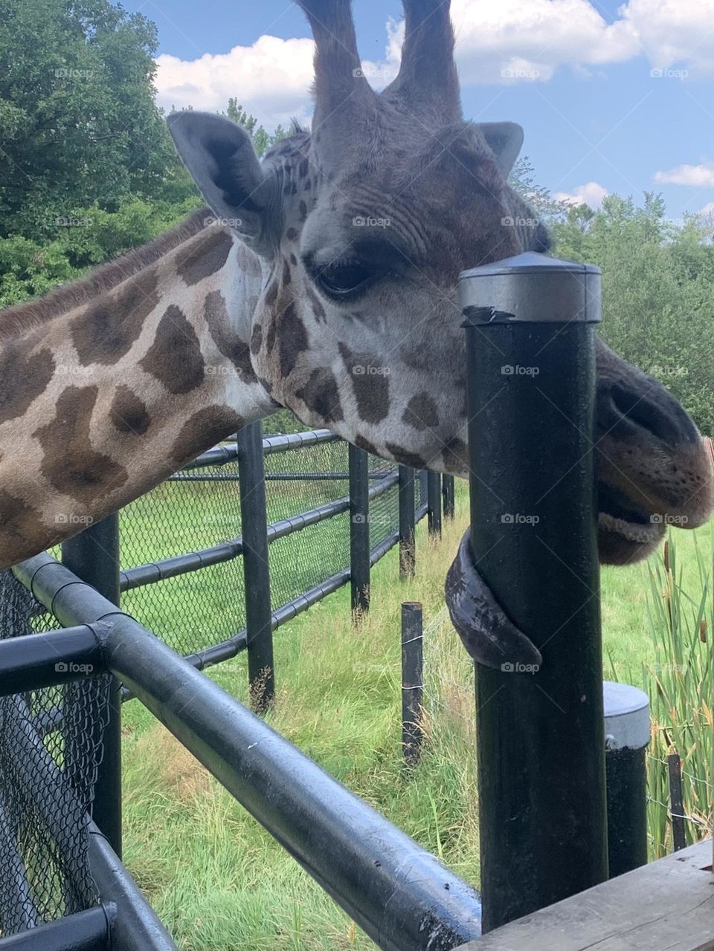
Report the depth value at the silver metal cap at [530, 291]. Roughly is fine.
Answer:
The camera is 109 centimetres from the silver metal cap at [530, 291].
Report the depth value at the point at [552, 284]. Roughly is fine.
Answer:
The camera is 109 centimetres from the point at [552, 284].
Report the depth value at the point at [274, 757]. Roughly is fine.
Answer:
The camera is 130 centimetres from the point at [274, 757].
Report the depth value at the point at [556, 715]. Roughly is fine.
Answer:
The camera is 110 centimetres from the point at [556, 715].
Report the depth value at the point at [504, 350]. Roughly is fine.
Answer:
The camera is 110 centimetres from the point at [504, 350].
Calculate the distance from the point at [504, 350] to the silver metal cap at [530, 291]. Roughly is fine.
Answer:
My estimate is 5 centimetres.
